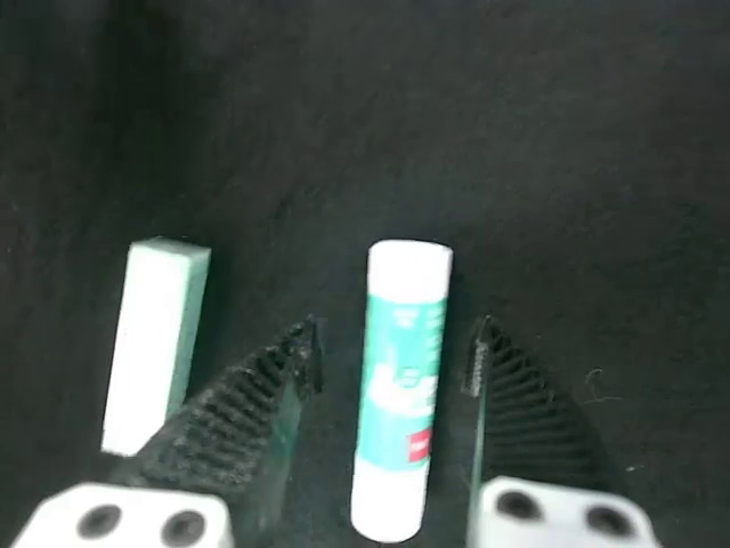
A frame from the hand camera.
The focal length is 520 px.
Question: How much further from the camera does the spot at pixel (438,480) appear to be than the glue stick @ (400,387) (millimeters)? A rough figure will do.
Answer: approximately 24 millimetres

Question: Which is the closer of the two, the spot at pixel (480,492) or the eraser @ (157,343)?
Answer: the spot at pixel (480,492)

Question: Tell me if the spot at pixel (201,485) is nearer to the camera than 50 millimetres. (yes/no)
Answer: no

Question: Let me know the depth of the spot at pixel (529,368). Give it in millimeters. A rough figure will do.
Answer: approximately 111 millimetres

